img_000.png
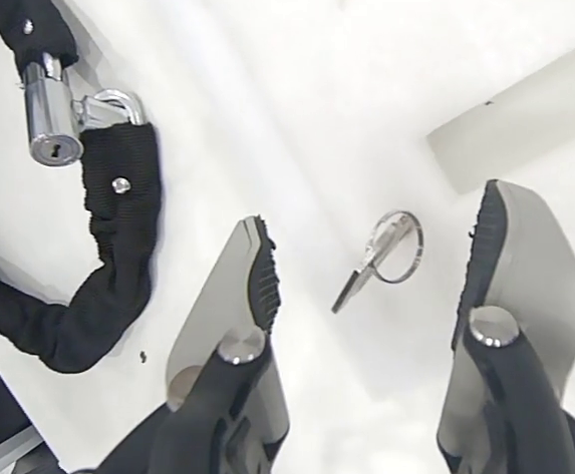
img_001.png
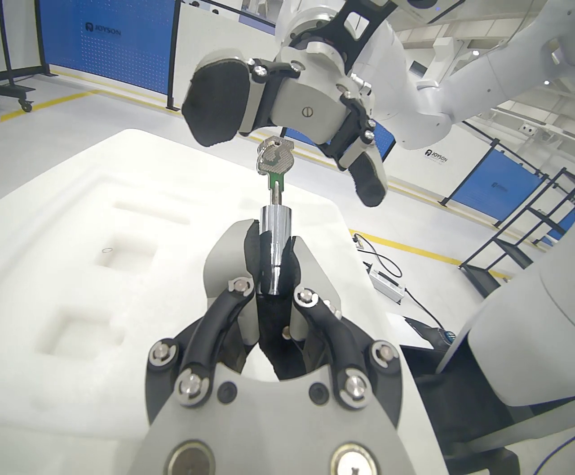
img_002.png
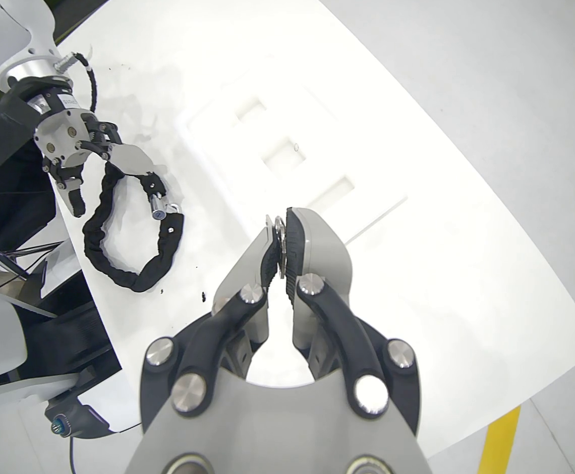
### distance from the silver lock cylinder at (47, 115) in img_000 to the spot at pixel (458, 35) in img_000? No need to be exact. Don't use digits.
Seventeen centimetres

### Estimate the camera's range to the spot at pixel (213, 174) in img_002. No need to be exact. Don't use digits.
Thirty-four centimetres

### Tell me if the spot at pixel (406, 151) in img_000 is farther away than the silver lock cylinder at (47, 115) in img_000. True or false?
False

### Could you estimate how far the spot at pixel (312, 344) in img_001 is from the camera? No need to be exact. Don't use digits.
Eight centimetres

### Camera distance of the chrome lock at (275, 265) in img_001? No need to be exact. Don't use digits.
Eleven centimetres

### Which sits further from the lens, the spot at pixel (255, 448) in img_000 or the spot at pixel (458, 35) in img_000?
The spot at pixel (458, 35) in img_000

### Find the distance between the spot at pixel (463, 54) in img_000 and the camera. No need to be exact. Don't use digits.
Thirteen centimetres

